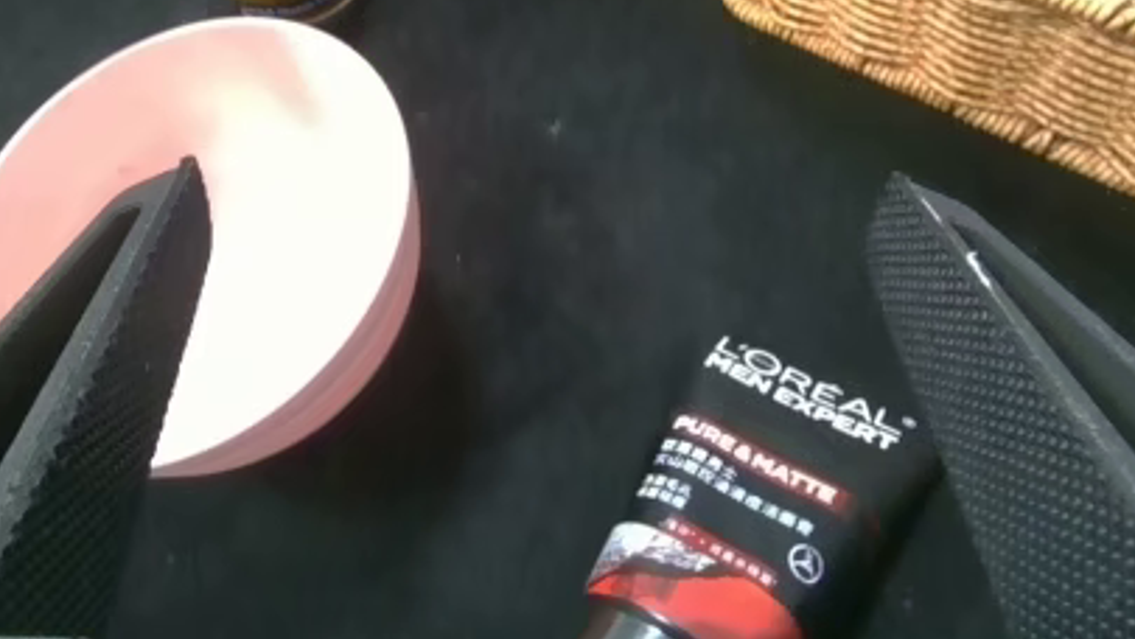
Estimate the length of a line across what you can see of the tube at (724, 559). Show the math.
Actual size ≈ 5.6 cm
Edge pixels: (628, 510), (838, 618)
Size in pixels = √((838 - 628)² + (618 - 510)²) = 236 px
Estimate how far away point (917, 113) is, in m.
0.303
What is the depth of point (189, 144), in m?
0.324
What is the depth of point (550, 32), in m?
0.361
